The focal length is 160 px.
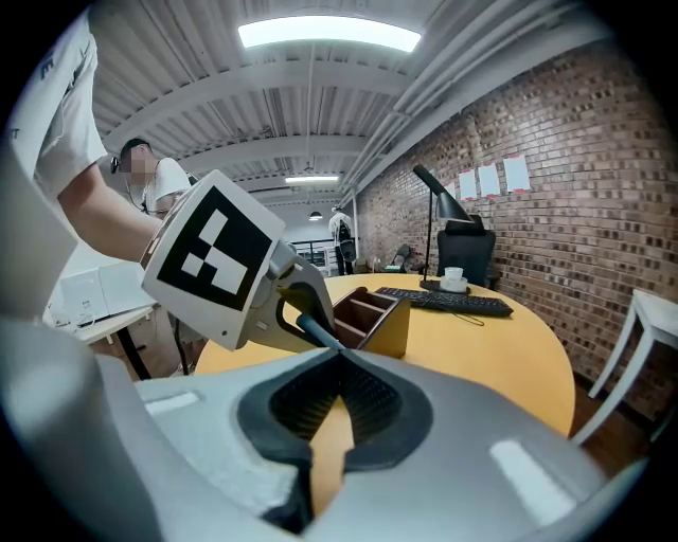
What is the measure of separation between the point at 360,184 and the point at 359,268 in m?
2.51

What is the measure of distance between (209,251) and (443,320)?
1.616 feet

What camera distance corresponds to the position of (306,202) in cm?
485.9

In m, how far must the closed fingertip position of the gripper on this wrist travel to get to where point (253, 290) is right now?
0.07

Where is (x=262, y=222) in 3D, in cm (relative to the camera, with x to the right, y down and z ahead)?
(-5.5, -3.2, 10.3)

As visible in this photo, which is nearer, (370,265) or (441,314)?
(441,314)

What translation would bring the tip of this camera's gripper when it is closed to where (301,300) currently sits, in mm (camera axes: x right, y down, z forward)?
(-44, -13, 96)

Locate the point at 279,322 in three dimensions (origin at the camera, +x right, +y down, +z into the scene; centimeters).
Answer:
(-5.9, 5.2, 14.5)

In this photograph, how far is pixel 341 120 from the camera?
2122 mm

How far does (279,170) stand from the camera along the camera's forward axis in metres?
3.81

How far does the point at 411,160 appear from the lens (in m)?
2.15

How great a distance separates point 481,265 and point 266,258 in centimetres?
156.1

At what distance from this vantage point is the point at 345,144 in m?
2.61

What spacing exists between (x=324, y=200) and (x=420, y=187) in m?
3.45

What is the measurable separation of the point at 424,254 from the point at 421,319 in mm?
2181

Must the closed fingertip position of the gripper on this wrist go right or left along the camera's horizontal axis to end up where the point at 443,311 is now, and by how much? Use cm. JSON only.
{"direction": "right", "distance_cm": 31.8}

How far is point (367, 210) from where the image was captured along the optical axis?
13.969ft

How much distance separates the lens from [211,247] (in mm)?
79

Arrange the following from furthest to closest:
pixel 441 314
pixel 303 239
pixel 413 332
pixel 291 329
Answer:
pixel 303 239
pixel 441 314
pixel 413 332
pixel 291 329

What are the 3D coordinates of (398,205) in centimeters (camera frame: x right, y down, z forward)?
(108.0, -117.5, 275.5)

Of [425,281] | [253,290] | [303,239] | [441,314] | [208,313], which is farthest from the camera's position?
[303,239]

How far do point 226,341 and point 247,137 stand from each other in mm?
3607

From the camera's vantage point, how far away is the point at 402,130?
2.14 meters

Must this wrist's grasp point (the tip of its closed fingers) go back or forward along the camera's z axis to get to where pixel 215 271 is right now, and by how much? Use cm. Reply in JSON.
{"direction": "back", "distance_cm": 2.5}

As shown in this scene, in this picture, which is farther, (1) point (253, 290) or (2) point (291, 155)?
(2) point (291, 155)

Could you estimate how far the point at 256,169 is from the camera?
3.49 m

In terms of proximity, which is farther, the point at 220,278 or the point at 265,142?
the point at 265,142
